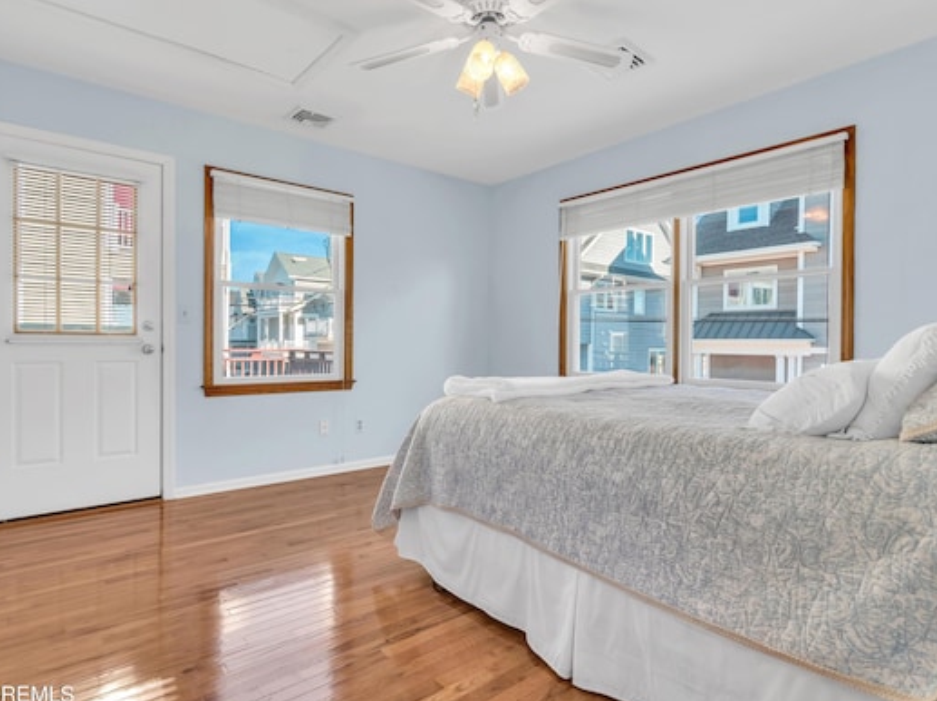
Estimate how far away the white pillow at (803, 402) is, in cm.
126.6
